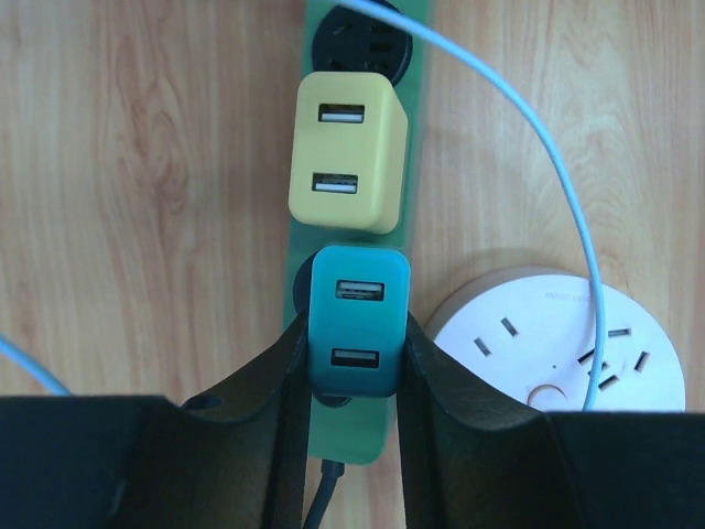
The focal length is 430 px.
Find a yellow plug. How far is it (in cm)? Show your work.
Pixel: (350, 127)
Endpoints: (342, 227), (356, 73)
Apparent size = √((356 − 342)² + (227 − 73)²) = 155 px
Real size ≈ 4.0 cm
Depth = focal length × real size / apparent size = 430 × 4.0 / 155 = 11.1 cm
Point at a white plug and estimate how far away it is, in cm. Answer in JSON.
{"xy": [518, 325], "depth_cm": 16.1}
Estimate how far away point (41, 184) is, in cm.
20.4
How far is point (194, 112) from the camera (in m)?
0.194
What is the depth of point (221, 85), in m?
0.191
